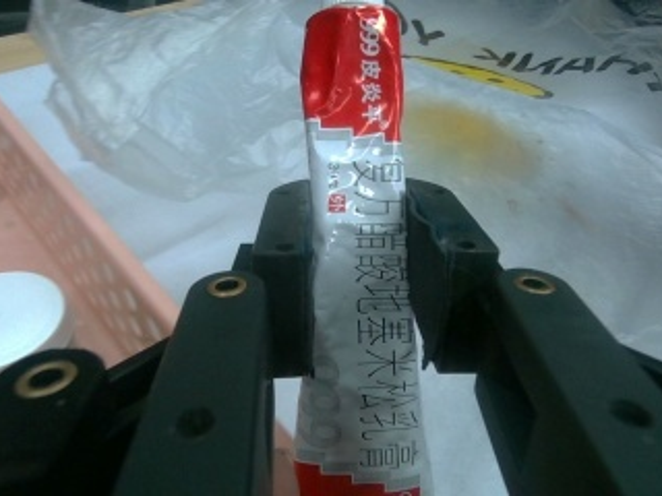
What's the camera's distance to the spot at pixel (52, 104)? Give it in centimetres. approximately 32 centimeters
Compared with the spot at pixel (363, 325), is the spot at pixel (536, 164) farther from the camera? yes
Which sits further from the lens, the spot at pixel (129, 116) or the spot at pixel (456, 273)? the spot at pixel (129, 116)
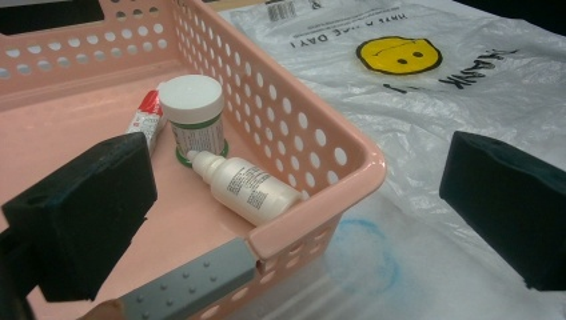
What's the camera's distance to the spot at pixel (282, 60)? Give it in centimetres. approximately 33 centimeters
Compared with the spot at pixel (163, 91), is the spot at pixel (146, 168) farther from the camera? no
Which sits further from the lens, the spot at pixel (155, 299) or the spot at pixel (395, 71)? the spot at pixel (395, 71)
